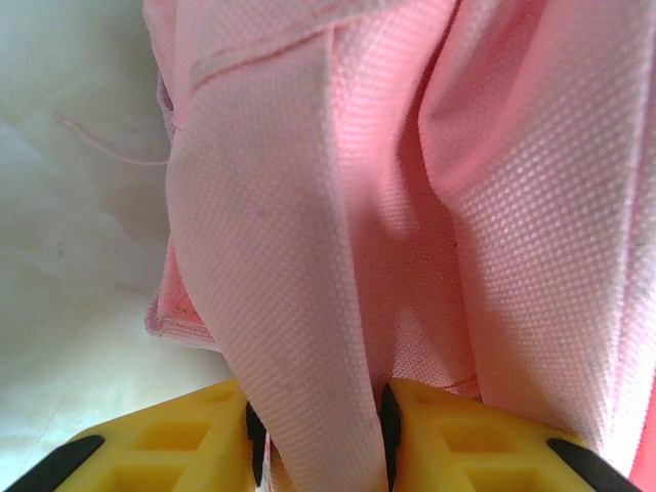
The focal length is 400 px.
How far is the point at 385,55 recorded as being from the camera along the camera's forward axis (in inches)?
2.17

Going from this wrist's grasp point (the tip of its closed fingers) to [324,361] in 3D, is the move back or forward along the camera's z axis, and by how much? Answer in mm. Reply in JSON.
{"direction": "back", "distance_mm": 34}

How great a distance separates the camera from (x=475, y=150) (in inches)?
2.44

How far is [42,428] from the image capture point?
99 millimetres

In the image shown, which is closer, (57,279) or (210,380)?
(57,279)

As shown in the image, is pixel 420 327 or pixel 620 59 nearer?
pixel 620 59

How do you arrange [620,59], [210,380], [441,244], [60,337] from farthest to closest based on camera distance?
[210,380]
[60,337]
[441,244]
[620,59]

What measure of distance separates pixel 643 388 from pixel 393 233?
0.047 metres

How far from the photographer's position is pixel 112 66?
0.341 feet

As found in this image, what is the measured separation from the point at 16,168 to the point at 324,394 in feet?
0.285

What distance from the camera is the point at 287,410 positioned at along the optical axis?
2.51 inches

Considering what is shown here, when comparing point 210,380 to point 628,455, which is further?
point 210,380

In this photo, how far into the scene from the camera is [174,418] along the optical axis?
7.1cm

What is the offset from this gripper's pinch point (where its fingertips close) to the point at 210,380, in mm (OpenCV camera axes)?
(-39, 9, 37)

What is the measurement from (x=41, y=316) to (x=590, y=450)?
117mm

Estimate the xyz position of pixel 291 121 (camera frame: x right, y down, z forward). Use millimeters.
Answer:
(-4, -16, 53)

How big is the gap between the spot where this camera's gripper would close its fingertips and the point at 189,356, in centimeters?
5.4

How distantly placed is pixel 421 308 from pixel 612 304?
3.4 cm

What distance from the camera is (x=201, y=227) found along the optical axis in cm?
6.2

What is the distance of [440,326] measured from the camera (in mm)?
84

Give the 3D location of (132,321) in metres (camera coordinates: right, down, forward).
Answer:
(-0.054, 0.021, 0.112)

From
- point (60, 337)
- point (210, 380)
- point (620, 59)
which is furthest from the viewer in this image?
point (210, 380)

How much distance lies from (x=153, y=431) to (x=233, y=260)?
0.034 meters

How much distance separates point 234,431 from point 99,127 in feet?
0.272

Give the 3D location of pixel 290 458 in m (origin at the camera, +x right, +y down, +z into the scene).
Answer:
(-0.006, 0.036, 0.067)

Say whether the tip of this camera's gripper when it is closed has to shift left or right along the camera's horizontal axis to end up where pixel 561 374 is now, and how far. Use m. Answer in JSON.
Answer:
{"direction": "right", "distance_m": 0.035}

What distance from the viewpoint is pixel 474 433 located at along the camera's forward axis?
70 millimetres
